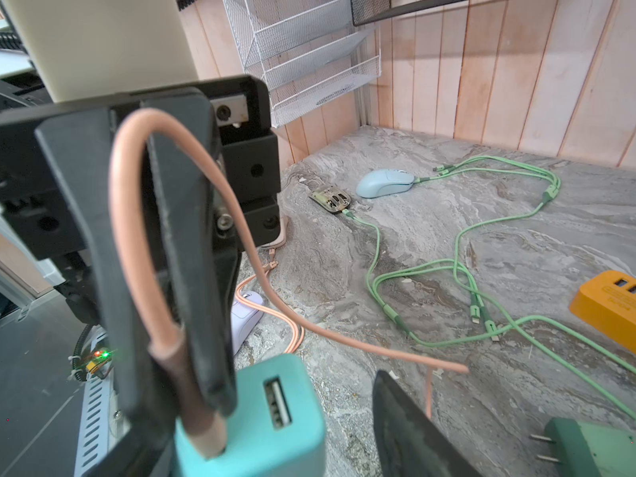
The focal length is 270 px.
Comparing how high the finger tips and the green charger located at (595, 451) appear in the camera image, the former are higher.
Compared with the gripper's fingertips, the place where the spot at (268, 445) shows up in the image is lower.
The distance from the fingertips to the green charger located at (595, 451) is 26.2 centimetres.
